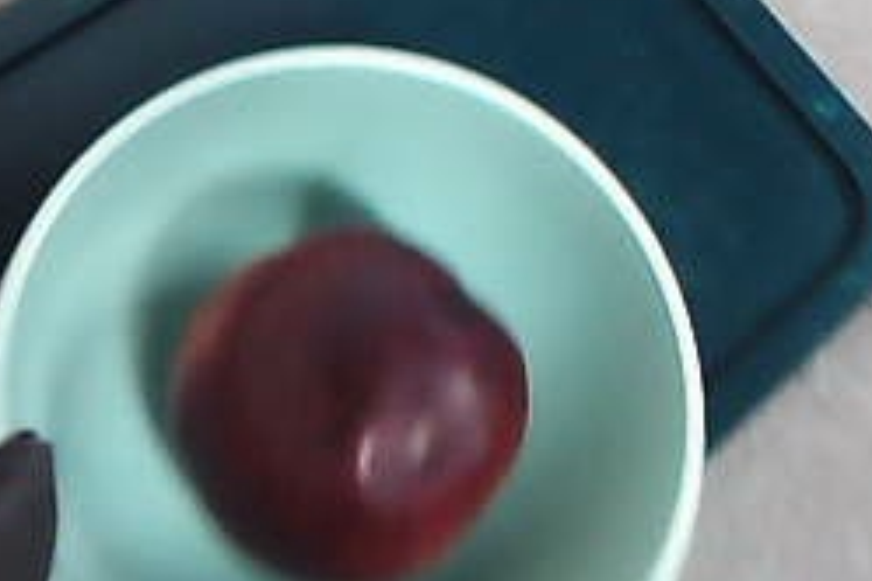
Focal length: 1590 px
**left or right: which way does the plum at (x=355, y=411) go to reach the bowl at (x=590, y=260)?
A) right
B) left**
A) right

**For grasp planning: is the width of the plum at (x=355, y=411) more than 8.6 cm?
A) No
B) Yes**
A) No

